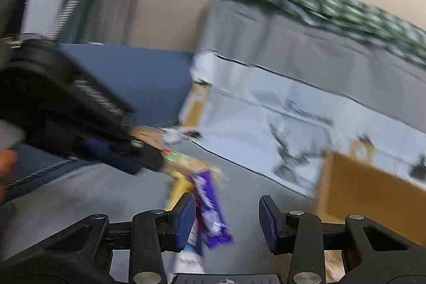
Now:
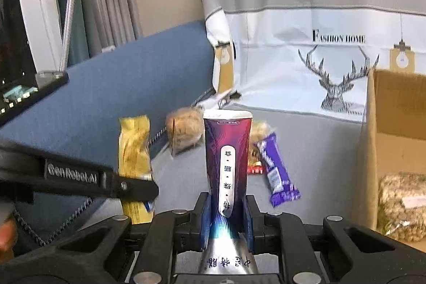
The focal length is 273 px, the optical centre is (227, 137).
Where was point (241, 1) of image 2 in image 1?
[234, 50]
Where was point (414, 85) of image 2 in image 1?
[367, 176]
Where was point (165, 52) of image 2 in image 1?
[151, 69]
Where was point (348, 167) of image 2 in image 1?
hidden
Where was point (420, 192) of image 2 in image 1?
hidden
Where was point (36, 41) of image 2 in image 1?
[35, 5]
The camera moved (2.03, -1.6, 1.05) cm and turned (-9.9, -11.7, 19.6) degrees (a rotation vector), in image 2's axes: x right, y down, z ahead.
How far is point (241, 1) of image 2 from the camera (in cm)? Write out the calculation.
Match in image 1: (234, 50)
Lens distortion: too large to triangulate
Depth by eye ≈ 61.5 cm
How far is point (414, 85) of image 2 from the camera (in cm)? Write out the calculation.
Match in image 1: (367, 176)
Lens distortion: too large to triangulate
Depth by eye ≈ 30.6 cm
